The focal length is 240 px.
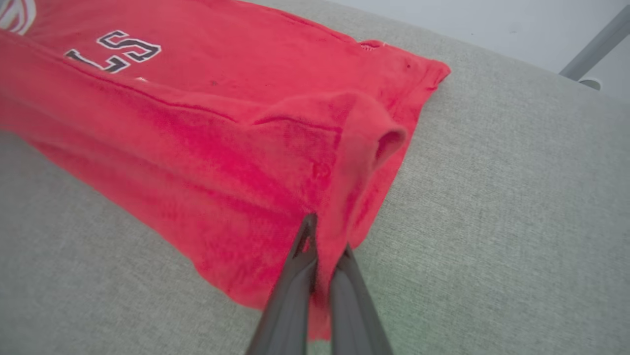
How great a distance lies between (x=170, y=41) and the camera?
0.205m

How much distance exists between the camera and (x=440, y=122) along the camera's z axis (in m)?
0.197

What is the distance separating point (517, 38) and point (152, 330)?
58.9 cm

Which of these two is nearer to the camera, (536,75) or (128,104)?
(128,104)

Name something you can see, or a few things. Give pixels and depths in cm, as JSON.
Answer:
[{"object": "grey cushion", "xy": [516, 222], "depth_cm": 16.3}]

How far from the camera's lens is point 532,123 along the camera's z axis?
20.7 cm

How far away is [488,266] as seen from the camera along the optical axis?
15.0 centimetres

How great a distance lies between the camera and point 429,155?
18.2 cm

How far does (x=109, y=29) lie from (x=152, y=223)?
0.639ft

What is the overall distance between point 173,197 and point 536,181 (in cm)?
25.6

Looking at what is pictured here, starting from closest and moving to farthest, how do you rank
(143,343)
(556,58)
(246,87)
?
(143,343) → (246,87) → (556,58)

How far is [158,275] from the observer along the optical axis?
0.477 ft

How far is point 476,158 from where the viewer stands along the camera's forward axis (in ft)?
0.601

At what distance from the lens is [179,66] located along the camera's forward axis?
0.633ft

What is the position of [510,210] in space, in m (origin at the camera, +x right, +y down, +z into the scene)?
(0.136, 0.023, 0.166)

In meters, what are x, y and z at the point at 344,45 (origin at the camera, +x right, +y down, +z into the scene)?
(0.026, -0.114, 0.210)

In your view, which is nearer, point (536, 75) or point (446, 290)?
point (446, 290)

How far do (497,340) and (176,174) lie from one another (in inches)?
8.34
